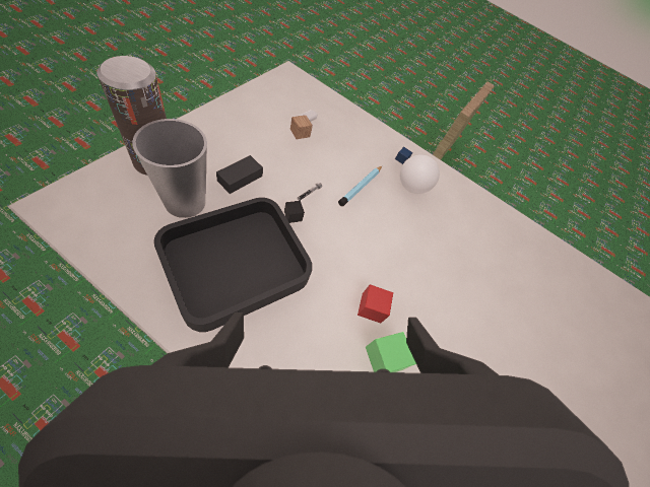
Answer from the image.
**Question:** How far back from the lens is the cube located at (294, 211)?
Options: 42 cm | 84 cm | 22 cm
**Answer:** 42 cm

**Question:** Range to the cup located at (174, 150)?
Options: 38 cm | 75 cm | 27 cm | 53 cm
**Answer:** 38 cm

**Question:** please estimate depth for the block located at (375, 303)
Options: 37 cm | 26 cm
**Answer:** 37 cm

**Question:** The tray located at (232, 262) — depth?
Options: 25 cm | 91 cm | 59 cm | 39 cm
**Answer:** 39 cm

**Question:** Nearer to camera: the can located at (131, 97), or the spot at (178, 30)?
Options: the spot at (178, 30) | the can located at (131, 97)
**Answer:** the can located at (131, 97)

